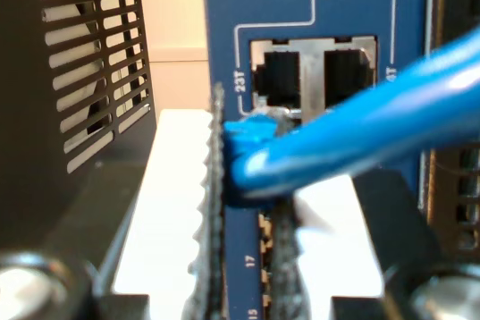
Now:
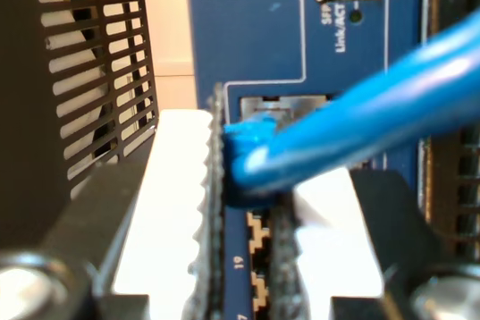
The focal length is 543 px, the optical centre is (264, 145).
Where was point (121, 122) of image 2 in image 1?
[115, 97]
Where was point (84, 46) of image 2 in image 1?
[79, 20]
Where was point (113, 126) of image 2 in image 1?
[108, 102]
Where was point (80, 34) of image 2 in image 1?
[74, 8]
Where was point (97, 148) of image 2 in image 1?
[92, 124]
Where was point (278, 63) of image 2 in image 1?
[288, 6]
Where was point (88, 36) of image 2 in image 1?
[82, 10]
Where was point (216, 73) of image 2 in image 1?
[227, 16]
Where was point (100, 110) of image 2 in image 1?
[95, 85]
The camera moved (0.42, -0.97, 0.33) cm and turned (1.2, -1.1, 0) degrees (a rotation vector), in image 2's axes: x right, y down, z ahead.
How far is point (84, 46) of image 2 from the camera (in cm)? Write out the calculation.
Match in image 1: (79, 20)
Lens distortion: small
With the camera's turn undone = (79, 20) rotated by (-1.2, 1.1, 0) degrees = (91, 33)
Disparity in y = 33 − 46 = -13 px
Pixels from centre = 33 − 145 = -112 px
Depth = (focal length × move down − pixels from centre × move ahead) ÷ disparity = (543 × (-0.97) − (-112) × 0.33) ÷ (-13) = (-526.71 − (-36.96)) ÷ (-13) = -489.75 ÷ (-13) = 37.7 cm
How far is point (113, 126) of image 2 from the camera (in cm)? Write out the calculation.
Match in image 1: (108, 102)
Lens distortion: small
With the camera's turn undone = (108, 102) rotated by (-1.2, 1.1, 0) degrees = (119, 114)
Disparity in y = 114 − 126 = -12 px
Pixels from centre = 114 − 145 = -31 px
Depth = (focal length × move down − pixels from centre × move ahead) ÷ disparity = (543 × (-0.97) − (-31) × 0.33) ÷ (-12) = (-526.71 − (-10.23)) ÷ (-12) = -516.48 ÷ (-12) = 43.0 cm
